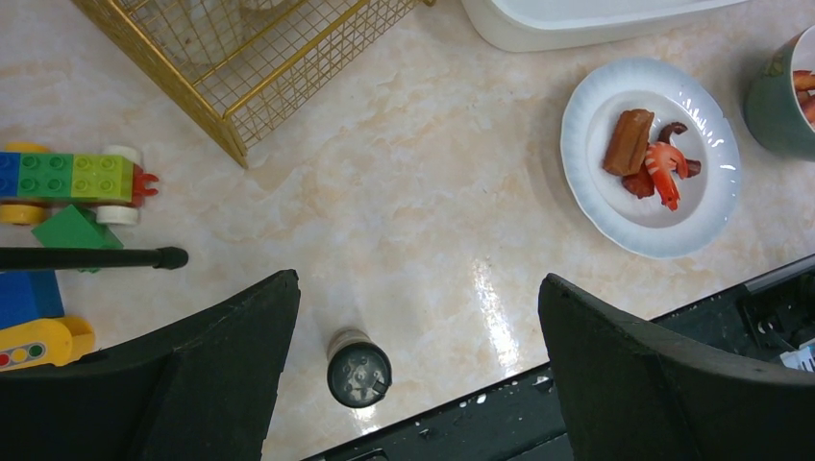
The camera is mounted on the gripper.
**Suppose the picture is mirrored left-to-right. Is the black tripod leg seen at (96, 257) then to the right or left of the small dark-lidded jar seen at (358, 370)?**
right

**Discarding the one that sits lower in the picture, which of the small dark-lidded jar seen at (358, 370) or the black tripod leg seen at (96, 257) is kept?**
the black tripod leg

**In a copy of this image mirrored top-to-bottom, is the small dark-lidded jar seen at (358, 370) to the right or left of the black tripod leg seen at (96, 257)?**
right

